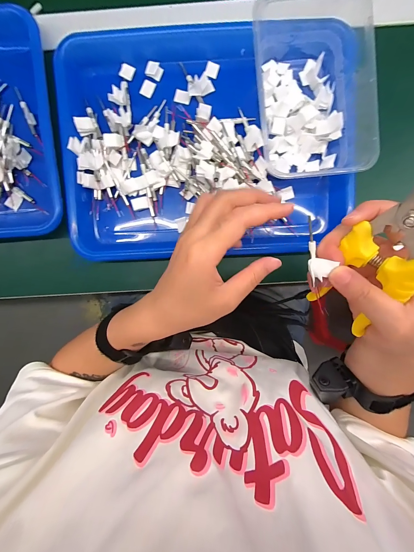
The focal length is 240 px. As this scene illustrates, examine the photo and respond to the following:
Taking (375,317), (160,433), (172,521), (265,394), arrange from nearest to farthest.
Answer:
1. (172,521)
2. (375,317)
3. (160,433)
4. (265,394)

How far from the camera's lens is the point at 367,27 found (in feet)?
0.757

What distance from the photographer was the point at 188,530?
14.4 cm

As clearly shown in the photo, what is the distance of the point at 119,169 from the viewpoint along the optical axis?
292 millimetres

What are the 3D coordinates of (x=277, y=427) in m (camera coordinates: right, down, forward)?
(0.059, 0.129, 0.204)

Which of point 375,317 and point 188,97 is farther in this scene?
point 188,97

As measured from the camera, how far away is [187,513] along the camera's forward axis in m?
0.150

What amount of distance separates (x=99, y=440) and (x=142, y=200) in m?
0.248

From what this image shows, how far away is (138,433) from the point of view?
0.198 meters

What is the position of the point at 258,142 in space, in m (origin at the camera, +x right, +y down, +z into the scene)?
(0.057, -0.149, 0.269)

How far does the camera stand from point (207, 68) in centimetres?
28.5

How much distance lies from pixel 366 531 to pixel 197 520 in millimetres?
109

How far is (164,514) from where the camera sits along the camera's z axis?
14.8 centimetres

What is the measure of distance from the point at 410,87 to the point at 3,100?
1.797 ft

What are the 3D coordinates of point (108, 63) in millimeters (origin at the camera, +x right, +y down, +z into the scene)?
(-118, -254, 287)

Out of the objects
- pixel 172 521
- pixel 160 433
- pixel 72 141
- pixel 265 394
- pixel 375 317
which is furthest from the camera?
pixel 72 141

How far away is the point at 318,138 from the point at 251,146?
0.083 m

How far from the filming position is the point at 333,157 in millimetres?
284

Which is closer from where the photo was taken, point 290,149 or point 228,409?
point 228,409

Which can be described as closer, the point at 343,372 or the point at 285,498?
the point at 285,498

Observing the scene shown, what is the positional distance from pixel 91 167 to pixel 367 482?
403 millimetres

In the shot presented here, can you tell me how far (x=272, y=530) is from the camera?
0.150 meters

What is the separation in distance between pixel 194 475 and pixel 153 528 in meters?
0.036
